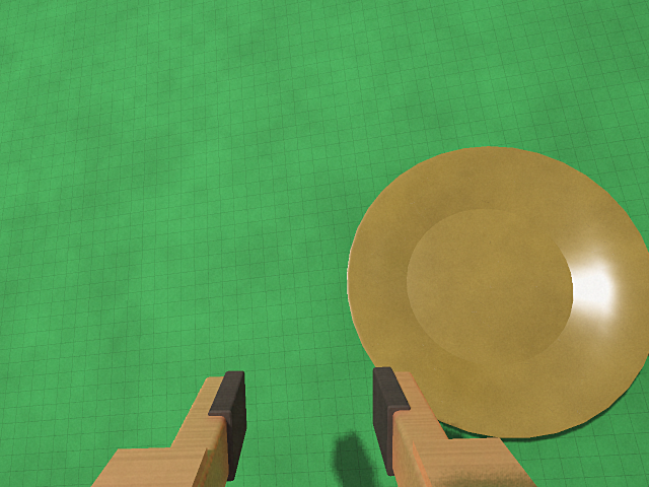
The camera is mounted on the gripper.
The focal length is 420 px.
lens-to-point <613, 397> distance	258 mm.
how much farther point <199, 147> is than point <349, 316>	56 mm.
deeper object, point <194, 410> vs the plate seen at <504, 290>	The plate seen at <504, 290>.
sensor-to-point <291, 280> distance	327 mm.
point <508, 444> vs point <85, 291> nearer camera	Point <508, 444>.
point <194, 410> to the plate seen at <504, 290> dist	237 mm.
